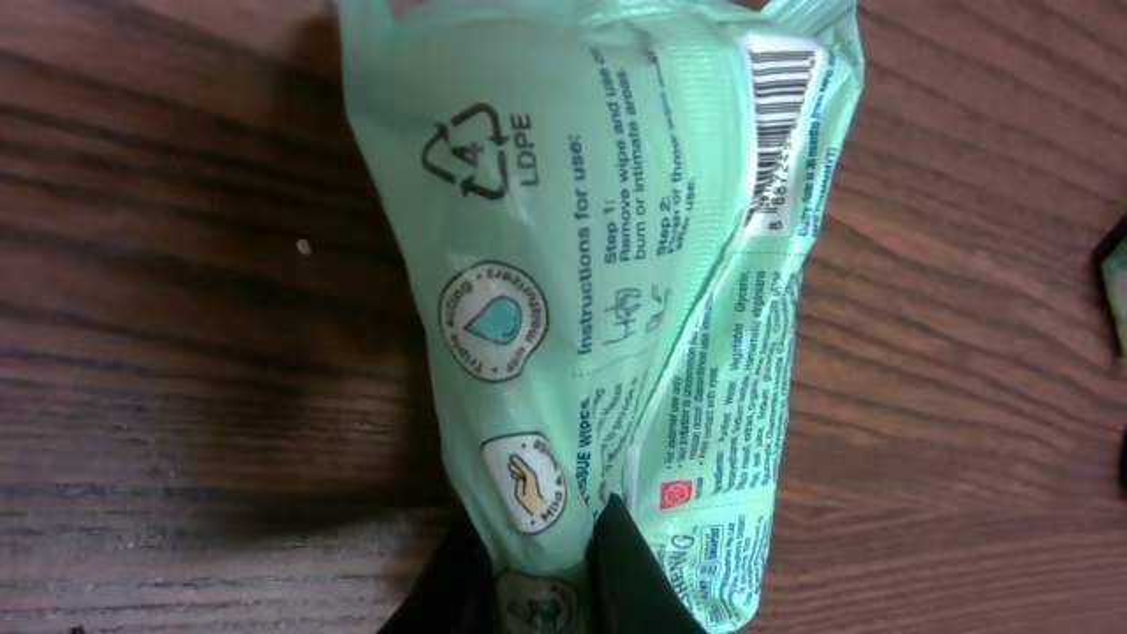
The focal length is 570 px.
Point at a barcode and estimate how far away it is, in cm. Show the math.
Location: (780, 67)
Endpoints: (779, 209), (782, 52)
Size in pixels = √((782 − 779)² + (209 − 52)²) = 157 px
Real size ≈ 2.4 cm
Distance from the camera = focal length × real size ÷ size in pixels = 570 × 2.4 ÷ 157 = 8.7 cm
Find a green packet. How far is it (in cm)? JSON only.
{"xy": [601, 138], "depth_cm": 6.9}
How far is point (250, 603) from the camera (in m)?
0.095
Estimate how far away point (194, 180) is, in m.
0.079
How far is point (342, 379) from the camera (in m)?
0.093
